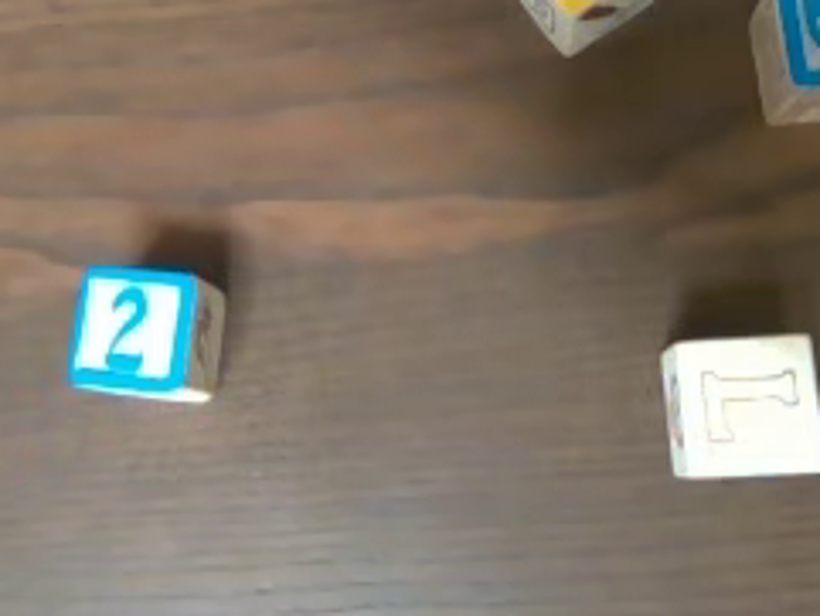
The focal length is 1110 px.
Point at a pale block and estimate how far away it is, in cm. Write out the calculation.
Location: (743, 403)
Edge pixels: (741, 334), (748, 476)
Apparent size = √((748 - 741)² + (476 - 334)²) = 142 px
Real size ≈ 3.1 cm
Distance from the camera = focal length × real size / apparent size = 1110 × 3.1 / 142 = 24.2 cm
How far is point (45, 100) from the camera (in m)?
0.32
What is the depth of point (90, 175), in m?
0.32
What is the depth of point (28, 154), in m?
0.32
